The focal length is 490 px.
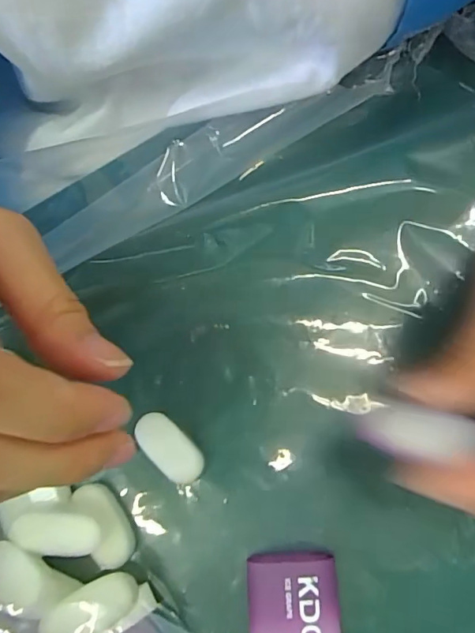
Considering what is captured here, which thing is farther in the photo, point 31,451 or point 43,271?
point 43,271

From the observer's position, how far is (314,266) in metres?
0.23

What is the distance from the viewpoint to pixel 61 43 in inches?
7.84

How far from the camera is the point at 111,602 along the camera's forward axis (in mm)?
179

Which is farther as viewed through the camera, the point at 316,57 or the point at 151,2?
the point at 316,57

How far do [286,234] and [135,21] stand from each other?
0.346 ft

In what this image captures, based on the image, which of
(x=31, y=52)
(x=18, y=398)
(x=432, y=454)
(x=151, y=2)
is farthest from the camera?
(x=31, y=52)

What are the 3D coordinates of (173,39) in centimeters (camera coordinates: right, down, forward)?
(-2.6, -11.2, 19.7)

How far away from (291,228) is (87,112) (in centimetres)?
13.5

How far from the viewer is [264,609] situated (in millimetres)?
187

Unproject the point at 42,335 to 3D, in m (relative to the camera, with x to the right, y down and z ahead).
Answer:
(-0.055, 0.005, 0.139)

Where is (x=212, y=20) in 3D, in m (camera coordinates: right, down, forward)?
(-0.009, -0.113, 0.186)

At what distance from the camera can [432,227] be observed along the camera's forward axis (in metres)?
0.23

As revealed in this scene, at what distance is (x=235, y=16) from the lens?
18.4cm

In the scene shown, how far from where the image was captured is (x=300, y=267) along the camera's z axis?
231 millimetres

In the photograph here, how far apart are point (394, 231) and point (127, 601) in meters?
0.19

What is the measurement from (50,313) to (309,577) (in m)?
0.14

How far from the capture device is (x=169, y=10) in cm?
18.3

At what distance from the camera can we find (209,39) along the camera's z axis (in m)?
0.20

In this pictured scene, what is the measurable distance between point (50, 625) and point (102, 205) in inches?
6.81

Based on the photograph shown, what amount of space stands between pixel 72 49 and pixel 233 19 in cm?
6.9

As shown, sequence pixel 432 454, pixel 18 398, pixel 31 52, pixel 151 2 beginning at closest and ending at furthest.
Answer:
1. pixel 18 398
2. pixel 432 454
3. pixel 151 2
4. pixel 31 52

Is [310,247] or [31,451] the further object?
[310,247]
